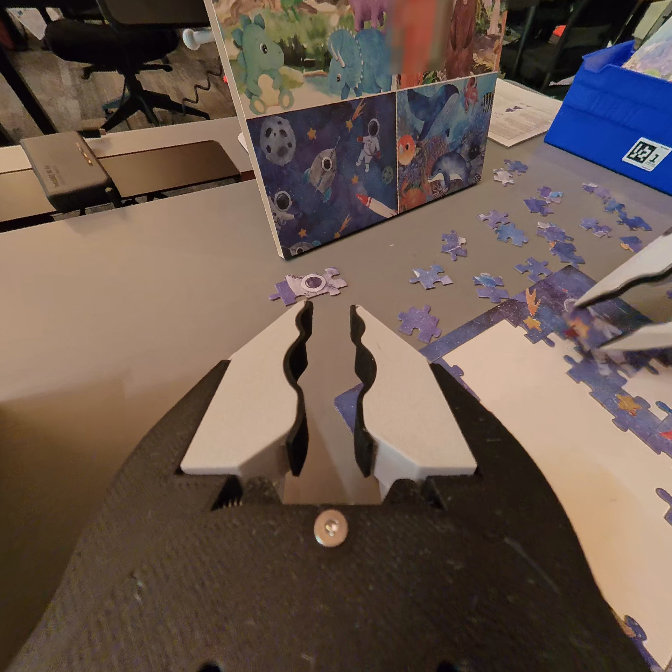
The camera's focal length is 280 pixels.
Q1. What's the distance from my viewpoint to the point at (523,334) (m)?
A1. Roughly 0.249 meters.

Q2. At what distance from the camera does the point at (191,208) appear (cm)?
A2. Roughly 31.1 centimeters.

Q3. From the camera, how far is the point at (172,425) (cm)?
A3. Roughly 7.3 centimeters.

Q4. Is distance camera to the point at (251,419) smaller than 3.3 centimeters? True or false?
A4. False.

